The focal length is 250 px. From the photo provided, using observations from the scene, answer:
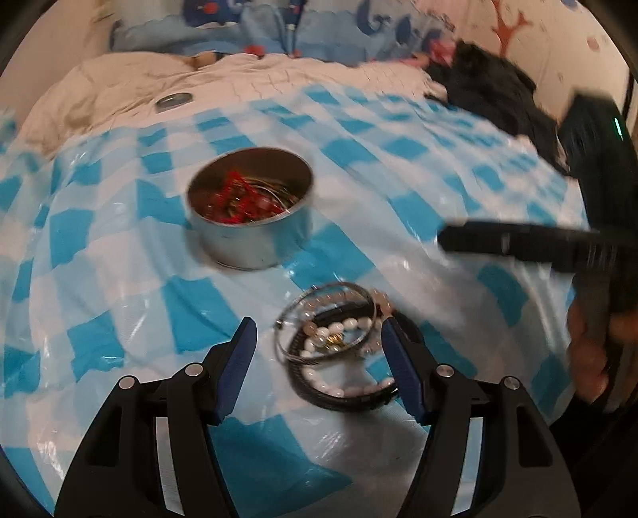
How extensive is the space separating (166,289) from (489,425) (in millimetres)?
189

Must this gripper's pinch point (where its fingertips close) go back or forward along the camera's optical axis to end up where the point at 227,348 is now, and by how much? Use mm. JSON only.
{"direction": "back", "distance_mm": 43}

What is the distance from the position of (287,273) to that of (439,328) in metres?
0.12

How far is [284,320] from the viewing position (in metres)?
0.15

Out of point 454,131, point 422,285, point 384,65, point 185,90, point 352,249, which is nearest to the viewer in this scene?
point 422,285

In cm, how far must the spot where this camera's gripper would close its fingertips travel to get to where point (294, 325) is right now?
2.7

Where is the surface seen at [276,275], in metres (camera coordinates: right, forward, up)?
(-0.030, 0.178, -0.012)

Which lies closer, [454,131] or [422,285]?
[422,285]

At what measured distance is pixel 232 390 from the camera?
0.256ft

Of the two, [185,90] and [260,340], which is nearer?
[260,340]

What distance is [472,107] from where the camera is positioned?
597mm

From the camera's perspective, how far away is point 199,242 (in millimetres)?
183

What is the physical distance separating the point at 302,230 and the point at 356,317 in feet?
0.24

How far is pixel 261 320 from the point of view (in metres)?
0.15

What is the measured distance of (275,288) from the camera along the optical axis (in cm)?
17.1

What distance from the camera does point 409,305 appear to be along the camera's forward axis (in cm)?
15.8

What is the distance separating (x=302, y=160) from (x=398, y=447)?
8.16 inches

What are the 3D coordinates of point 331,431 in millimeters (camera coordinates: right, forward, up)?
(8, 101, -87)

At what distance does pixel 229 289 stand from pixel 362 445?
0.13 m

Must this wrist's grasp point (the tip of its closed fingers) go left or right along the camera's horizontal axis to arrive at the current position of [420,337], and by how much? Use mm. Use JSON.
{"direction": "right", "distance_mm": 64}

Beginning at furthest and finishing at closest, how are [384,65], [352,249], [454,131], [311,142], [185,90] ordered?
[384,65], [185,90], [454,131], [311,142], [352,249]

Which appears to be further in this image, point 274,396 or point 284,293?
point 284,293

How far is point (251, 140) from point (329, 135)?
0.11m

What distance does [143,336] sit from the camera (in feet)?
0.42

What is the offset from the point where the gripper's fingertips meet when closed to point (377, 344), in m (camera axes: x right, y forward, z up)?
(0.037, 0.009, -0.016)

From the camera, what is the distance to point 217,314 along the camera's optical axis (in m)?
0.14

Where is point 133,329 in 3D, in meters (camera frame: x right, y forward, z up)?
(-0.127, 0.131, -0.049)
